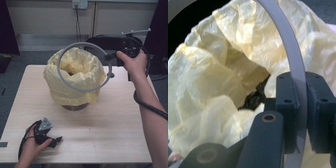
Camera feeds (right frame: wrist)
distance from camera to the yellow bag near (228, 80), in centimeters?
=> 31.0
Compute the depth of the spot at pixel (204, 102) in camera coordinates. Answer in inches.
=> 9.6
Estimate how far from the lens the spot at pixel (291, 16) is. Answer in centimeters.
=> 20.7
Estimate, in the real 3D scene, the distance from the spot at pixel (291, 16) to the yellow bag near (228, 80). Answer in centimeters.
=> 14.9
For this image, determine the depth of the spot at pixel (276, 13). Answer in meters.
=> 0.112
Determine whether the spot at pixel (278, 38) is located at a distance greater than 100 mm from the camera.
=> yep
